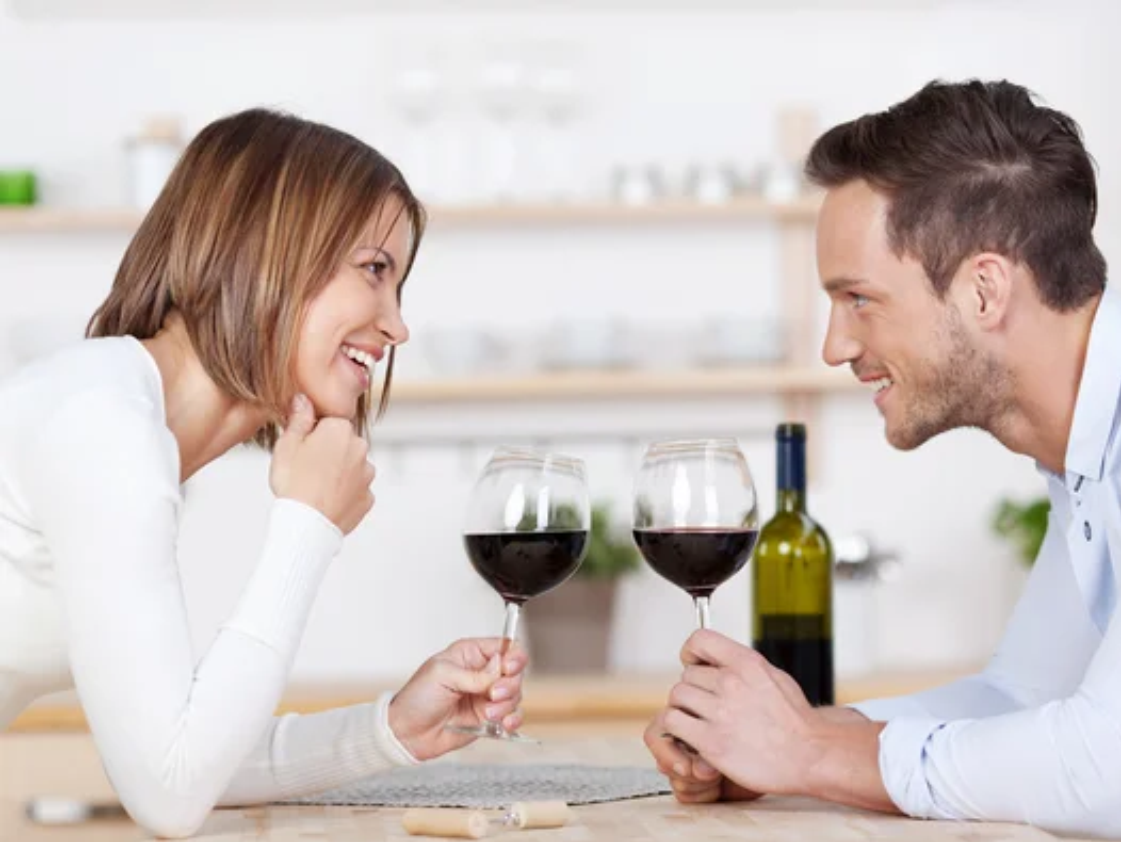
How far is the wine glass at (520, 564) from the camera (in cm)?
227.5
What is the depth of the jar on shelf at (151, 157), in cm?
443.6
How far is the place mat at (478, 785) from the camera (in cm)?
234.8
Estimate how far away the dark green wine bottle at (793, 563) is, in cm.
278.8
